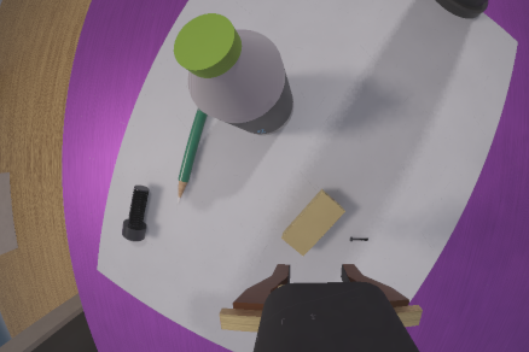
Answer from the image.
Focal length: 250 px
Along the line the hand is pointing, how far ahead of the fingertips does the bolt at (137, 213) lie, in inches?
4.0 inches
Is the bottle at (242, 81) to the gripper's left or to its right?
left
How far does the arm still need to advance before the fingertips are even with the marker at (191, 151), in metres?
0.109 metres
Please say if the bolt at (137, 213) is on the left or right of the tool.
left
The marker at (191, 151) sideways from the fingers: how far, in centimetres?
left 12.3 centimetres
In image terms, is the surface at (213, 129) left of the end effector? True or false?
true
